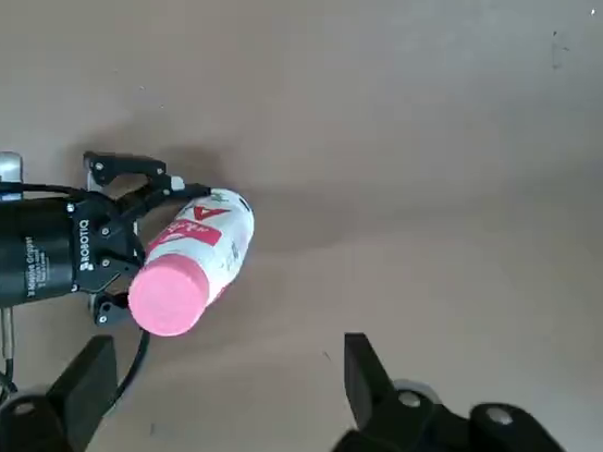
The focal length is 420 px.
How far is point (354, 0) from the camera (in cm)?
37.0
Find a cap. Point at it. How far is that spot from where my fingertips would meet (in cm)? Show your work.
Where the fingertips would meet: pixel (232, 340), depth: about 15.6 cm
Cap: pixel (165, 300), depth: about 20.5 cm
Ahead = object depth - fingertip depth = 20.5 - 15.6 = 4.9 cm
Right of the fingertips: about -3.5 cm
Down from the fingertips: about -0.2 cm
Distance = sqrt(ahead^2 + right^2 + down^2) = sqrt(4.9^2 + (-3.5)^2 + (-0.2)^2) = 6.0 cm
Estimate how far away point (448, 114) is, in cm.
37.9
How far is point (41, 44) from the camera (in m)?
0.396
